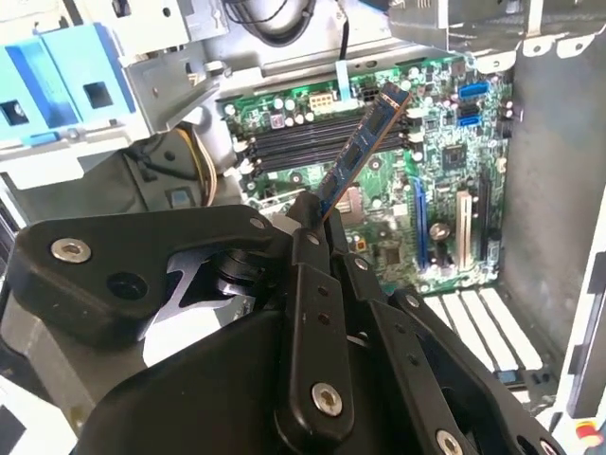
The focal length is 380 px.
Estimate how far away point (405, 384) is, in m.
0.072
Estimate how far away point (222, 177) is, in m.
0.366
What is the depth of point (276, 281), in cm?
11.1
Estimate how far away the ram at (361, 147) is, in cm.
14.0
